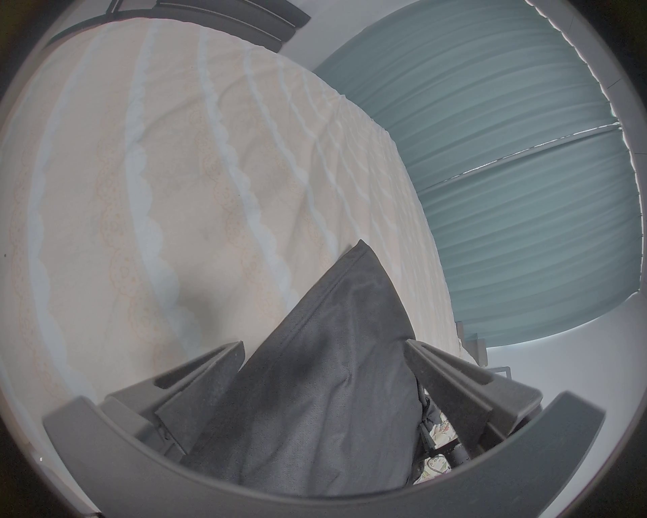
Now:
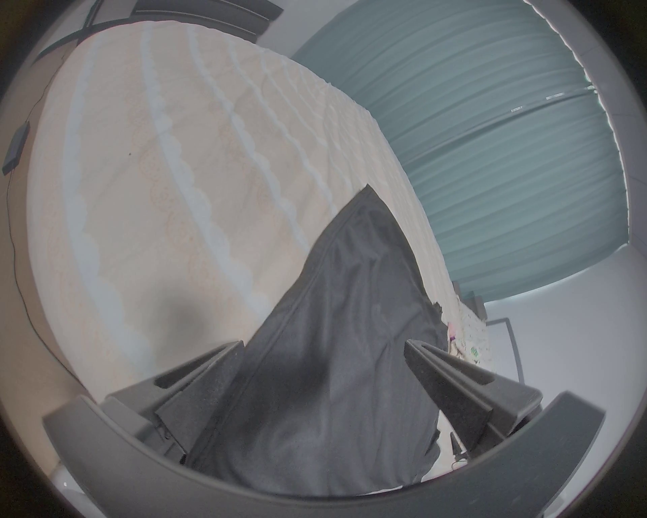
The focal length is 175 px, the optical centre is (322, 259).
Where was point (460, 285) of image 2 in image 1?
[464, 326]
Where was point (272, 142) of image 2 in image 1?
[192, 189]
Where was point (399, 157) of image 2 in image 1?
[415, 185]
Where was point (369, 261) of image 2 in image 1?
[335, 380]
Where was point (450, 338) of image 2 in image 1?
hidden
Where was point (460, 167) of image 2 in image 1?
[479, 202]
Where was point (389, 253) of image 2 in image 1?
[377, 346]
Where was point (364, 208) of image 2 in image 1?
[347, 289]
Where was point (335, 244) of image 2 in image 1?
[273, 374]
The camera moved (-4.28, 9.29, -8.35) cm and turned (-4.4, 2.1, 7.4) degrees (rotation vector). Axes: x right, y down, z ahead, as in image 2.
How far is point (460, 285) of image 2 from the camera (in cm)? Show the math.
Same point in image 1: (464, 326)
Lens distortion: too large to triangulate
Estimated depth: about 155.2 cm
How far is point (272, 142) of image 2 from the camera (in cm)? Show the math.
Same point in image 1: (192, 189)
Lens distortion: too large to triangulate
Estimated depth: about 17.7 cm
